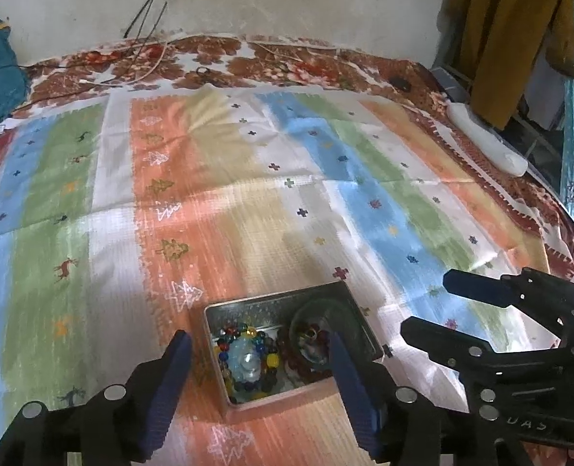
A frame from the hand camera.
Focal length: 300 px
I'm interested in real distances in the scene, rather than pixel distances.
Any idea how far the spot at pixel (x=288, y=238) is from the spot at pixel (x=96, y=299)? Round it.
~10 inches
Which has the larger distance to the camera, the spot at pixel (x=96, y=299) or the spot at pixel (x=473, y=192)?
The spot at pixel (x=473, y=192) is farther.
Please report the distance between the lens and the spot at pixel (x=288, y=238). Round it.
16 inches from the camera.
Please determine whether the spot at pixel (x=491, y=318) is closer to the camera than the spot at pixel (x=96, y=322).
No
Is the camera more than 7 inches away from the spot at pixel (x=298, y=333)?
Yes
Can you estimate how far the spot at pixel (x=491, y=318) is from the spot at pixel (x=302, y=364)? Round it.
Just about 13 inches.
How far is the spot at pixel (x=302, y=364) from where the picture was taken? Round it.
The spot at pixel (x=302, y=364) sits about 11 inches away.
